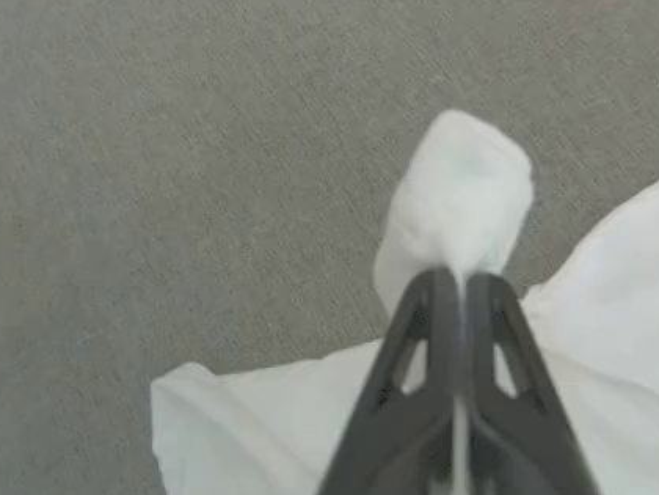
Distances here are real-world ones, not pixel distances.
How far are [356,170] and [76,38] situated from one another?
0.533 ft

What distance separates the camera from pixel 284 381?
0.26 meters

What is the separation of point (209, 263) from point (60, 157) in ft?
0.30

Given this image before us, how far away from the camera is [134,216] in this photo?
1.043 ft

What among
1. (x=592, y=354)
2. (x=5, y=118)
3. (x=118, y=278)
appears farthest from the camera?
(x=5, y=118)

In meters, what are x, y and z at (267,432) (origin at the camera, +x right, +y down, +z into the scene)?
(-0.019, 0.059, 0.254)

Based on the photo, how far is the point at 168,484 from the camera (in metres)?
0.26

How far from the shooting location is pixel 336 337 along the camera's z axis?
10.62 inches

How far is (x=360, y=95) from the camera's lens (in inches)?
12.60

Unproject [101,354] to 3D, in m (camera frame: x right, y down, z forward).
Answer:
(-0.081, 0.038, 0.293)

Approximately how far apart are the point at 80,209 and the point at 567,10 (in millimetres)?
218

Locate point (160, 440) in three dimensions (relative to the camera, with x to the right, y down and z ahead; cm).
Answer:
(-5.4, 6.3, 26.5)

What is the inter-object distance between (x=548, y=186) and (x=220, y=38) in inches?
6.54

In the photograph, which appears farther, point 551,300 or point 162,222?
point 162,222

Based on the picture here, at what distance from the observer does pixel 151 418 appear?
276mm

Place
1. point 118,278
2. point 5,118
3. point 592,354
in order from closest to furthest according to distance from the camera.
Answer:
point 592,354
point 118,278
point 5,118

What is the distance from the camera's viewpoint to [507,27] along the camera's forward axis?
1.052 ft

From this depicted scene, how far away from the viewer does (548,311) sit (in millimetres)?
253

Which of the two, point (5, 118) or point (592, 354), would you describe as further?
point (5, 118)

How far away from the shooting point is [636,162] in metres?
0.28

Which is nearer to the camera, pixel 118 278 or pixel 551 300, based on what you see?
pixel 551 300

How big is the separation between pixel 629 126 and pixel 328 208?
0.12 metres

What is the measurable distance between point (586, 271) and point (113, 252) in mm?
179
